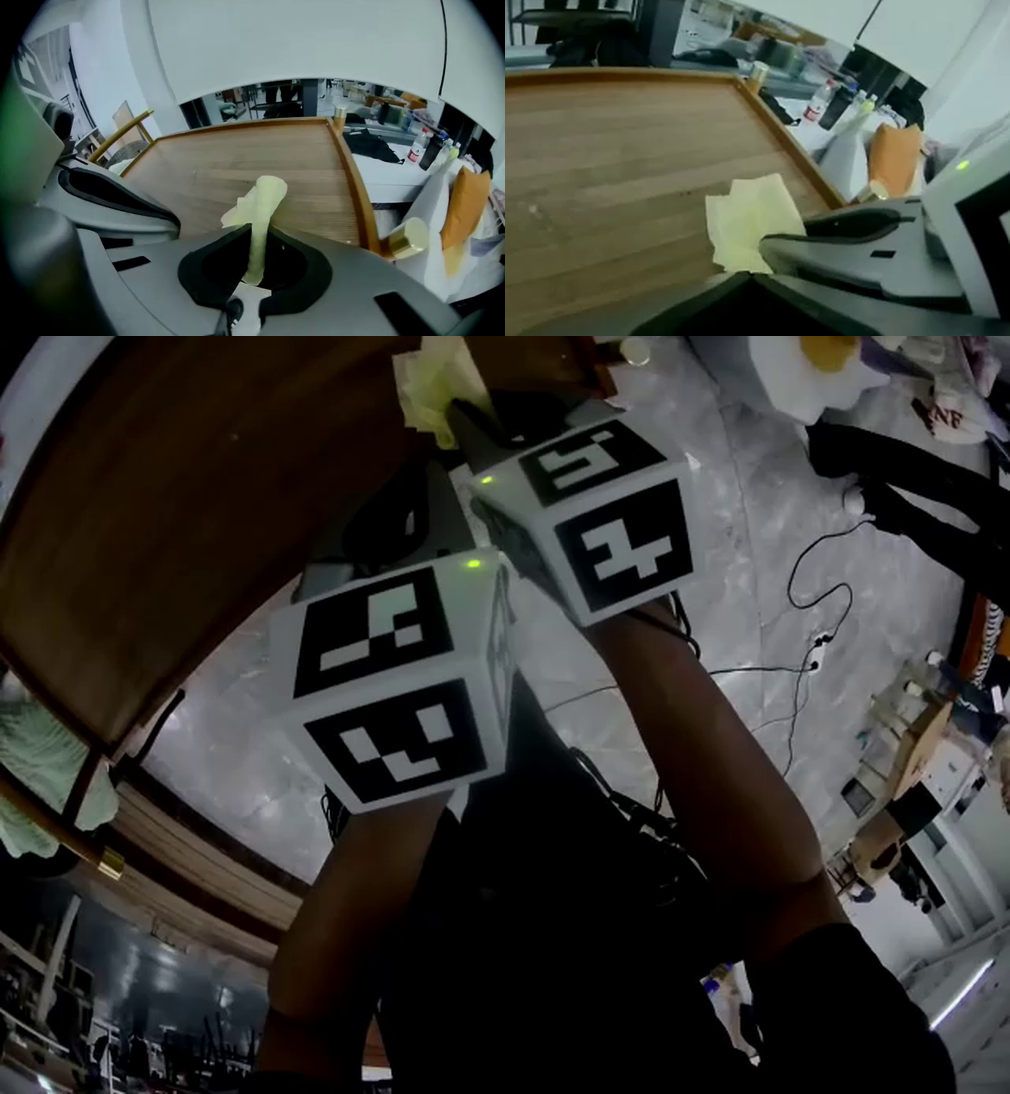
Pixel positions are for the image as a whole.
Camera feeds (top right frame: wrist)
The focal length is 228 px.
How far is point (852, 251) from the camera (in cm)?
10.0
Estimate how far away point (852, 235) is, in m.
0.146
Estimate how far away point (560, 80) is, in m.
0.201
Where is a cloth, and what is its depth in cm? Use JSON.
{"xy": [748, 223], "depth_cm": 16.2}
